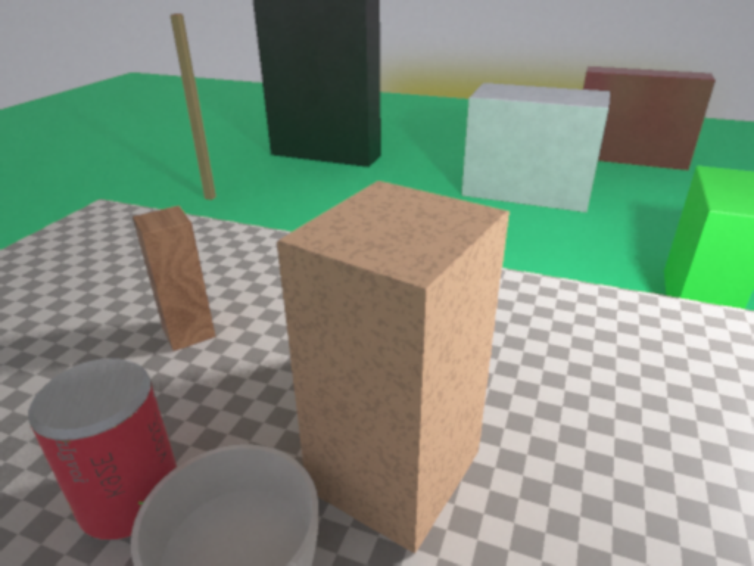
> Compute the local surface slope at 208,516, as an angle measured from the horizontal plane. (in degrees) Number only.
0
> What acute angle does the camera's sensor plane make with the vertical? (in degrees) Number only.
32
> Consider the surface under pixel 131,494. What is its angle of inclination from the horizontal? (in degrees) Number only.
90
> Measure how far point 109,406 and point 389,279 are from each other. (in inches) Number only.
8
